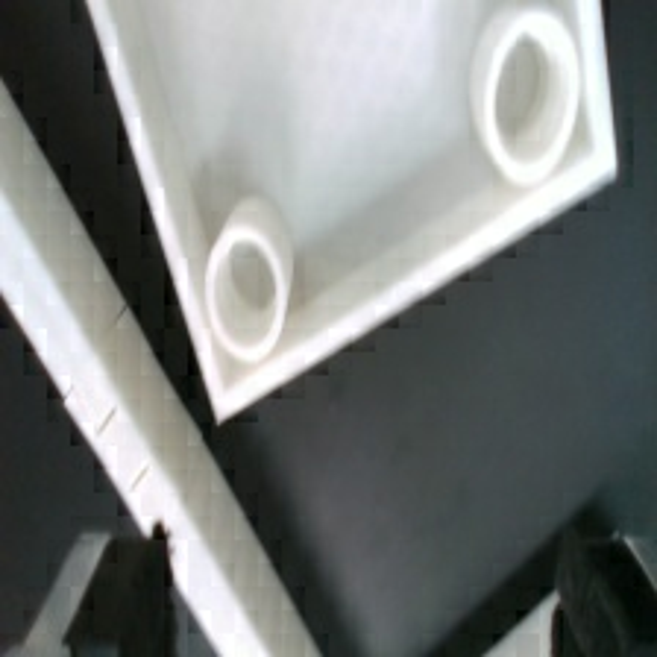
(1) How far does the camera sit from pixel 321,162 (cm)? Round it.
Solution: Roughly 20 centimeters
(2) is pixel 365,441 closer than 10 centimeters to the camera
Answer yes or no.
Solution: No
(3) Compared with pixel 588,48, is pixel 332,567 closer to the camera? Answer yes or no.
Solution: No
